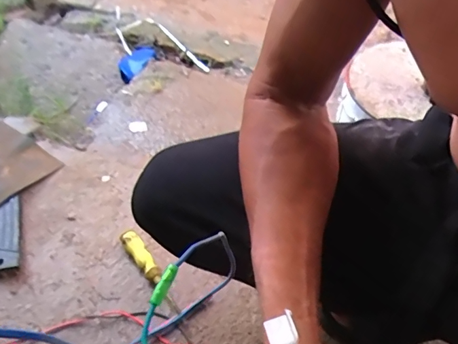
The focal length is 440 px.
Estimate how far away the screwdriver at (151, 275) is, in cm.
69.9
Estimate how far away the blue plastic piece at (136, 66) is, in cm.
152.7
